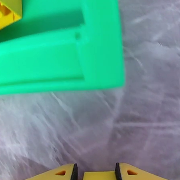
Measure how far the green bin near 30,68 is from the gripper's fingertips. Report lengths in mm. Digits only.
68
